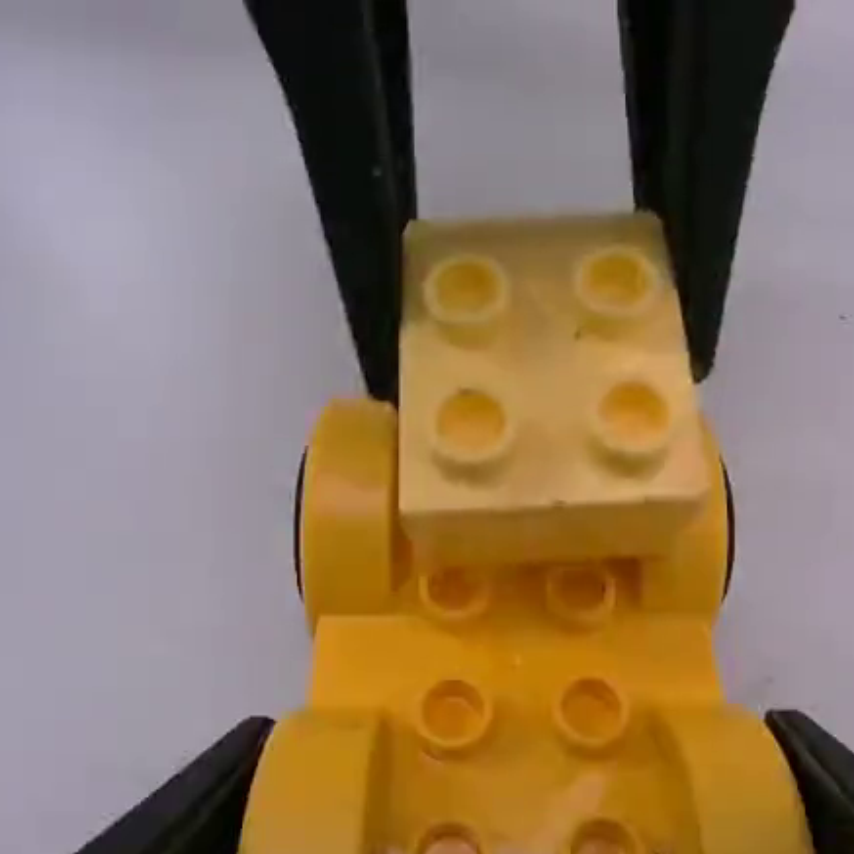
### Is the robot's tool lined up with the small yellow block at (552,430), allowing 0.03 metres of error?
No

